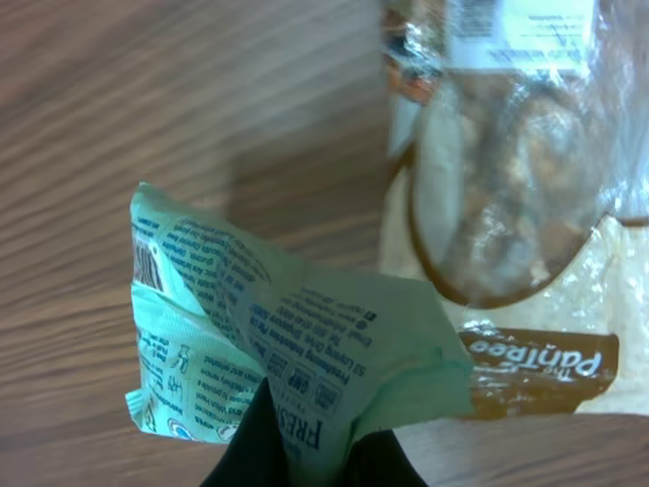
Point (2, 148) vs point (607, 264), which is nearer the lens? point (607, 264)
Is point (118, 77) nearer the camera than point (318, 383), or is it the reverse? point (318, 383)
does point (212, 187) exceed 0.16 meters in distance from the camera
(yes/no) yes
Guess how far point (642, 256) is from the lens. around 0.177 meters
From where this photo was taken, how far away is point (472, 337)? around 0.203 meters
